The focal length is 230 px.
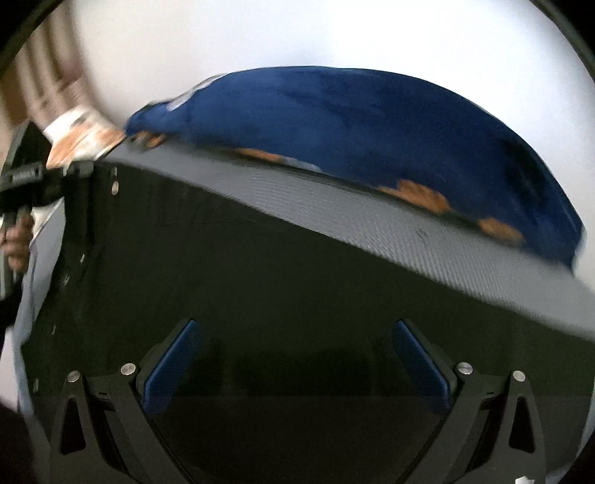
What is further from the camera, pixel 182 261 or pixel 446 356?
pixel 182 261

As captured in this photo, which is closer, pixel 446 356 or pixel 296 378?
pixel 446 356

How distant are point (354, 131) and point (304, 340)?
0.177 m

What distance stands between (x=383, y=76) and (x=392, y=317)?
0.700ft

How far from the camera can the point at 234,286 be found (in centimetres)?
18.0

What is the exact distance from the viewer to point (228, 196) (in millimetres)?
246

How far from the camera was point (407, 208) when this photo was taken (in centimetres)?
21.0

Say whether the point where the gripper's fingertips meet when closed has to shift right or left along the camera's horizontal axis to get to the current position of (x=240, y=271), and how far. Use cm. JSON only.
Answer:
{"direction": "left", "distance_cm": 4.8}

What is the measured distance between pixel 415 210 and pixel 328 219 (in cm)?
9.2

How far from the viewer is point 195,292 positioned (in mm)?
179

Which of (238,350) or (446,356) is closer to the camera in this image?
(446,356)

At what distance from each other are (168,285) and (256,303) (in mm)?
88

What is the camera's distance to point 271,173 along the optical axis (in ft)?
0.847

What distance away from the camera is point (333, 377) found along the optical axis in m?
0.134

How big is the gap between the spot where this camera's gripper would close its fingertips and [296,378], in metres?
0.047

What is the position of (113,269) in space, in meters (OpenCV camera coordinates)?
(-0.209, 0.019, 0.201)

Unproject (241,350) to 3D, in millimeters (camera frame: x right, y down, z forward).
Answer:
(-39, 69, 149)

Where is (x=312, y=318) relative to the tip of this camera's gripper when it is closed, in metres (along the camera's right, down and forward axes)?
(0.010, 0.010, 0.031)

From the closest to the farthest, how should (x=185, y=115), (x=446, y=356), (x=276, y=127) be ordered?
1. (x=446, y=356)
2. (x=276, y=127)
3. (x=185, y=115)

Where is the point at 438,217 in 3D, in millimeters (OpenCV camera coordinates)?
(146, -36, 200)

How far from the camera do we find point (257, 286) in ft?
0.584

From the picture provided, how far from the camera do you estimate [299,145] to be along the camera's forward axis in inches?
8.46

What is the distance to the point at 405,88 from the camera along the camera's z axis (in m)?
0.150

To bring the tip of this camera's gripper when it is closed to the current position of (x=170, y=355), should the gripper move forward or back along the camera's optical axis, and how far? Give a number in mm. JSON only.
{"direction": "back", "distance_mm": 52}

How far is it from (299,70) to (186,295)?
0.804ft

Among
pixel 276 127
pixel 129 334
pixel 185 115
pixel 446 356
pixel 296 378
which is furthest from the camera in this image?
pixel 185 115

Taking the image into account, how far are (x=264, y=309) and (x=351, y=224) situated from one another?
0.109 meters
